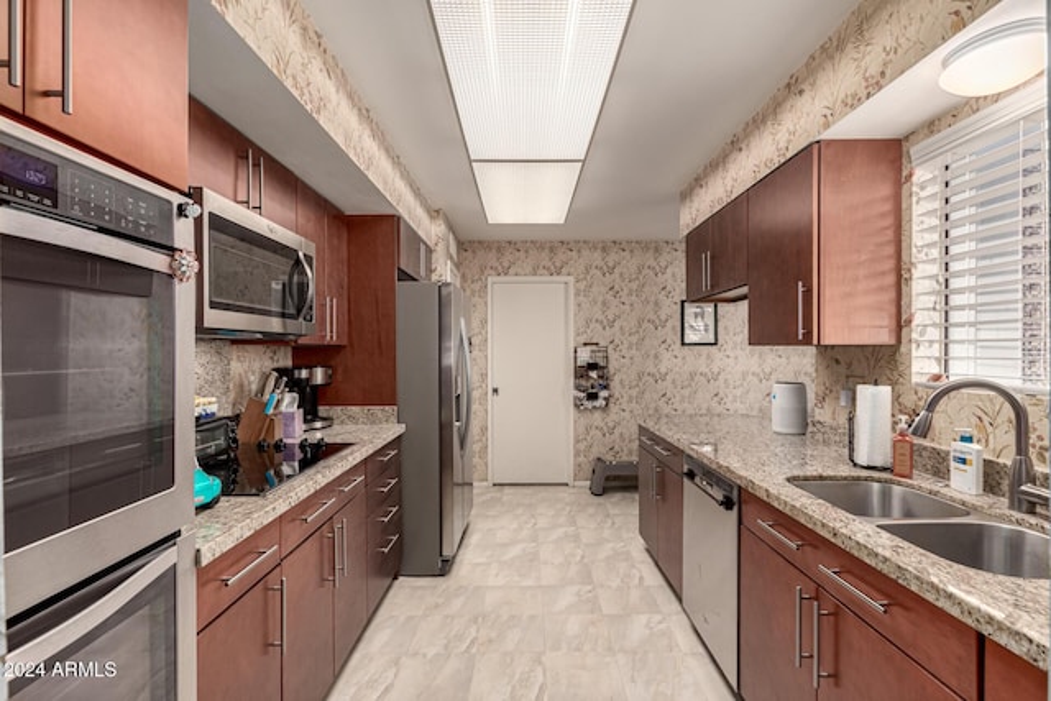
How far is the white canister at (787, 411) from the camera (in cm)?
269.5
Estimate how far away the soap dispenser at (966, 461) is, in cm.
154.7
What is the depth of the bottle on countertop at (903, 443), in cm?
176.5
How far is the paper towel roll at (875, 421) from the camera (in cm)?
188.2
